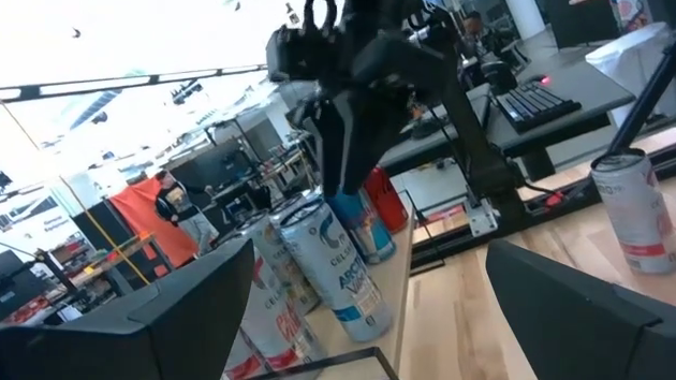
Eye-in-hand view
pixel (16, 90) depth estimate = 2.395 m
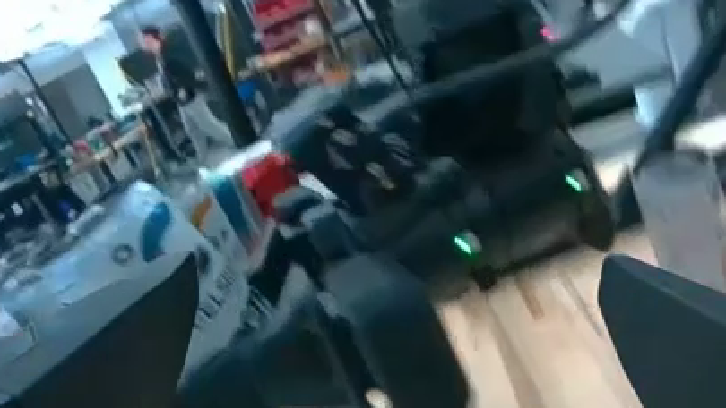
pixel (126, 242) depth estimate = 0.217 m
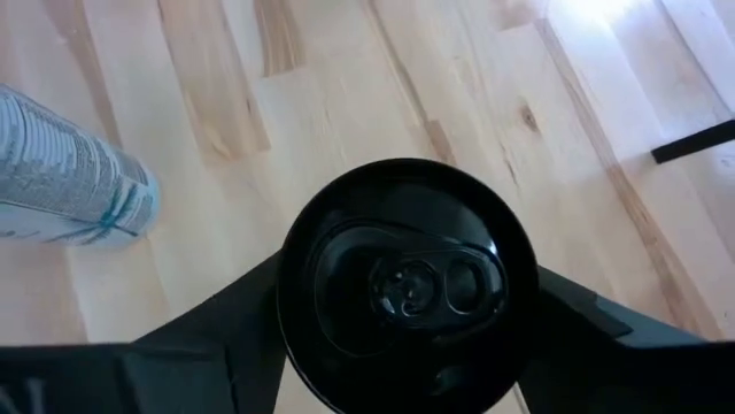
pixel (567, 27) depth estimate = 0.272 m
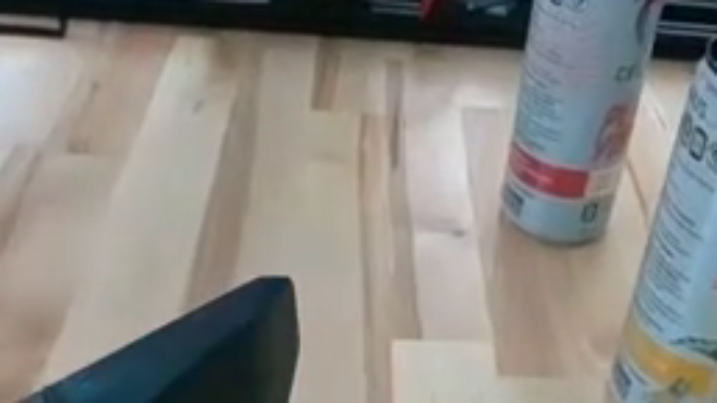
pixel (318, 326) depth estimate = 0.393 m
